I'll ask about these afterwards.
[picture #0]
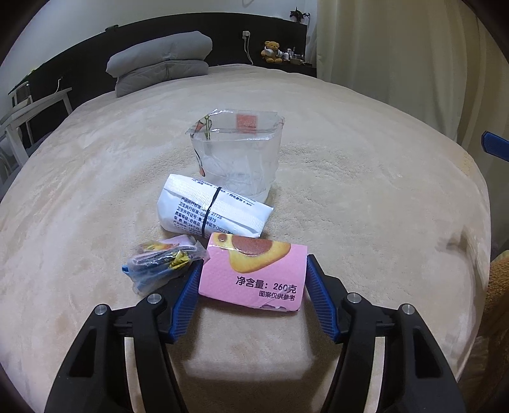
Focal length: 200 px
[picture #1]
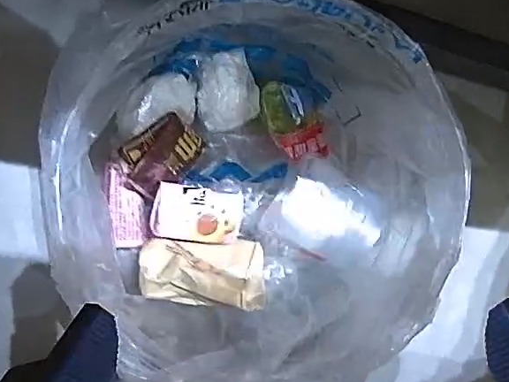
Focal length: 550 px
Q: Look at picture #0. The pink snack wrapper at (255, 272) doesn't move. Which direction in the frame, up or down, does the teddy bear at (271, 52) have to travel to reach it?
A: down
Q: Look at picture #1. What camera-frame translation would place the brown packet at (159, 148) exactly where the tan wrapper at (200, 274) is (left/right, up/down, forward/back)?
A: 2.4 cm to the right; 9.1 cm down; 2.3 cm forward
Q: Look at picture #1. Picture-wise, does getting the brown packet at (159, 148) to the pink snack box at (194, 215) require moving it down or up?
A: down
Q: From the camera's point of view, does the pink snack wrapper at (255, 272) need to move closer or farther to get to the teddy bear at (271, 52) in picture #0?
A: farther
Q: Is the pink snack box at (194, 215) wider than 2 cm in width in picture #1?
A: yes
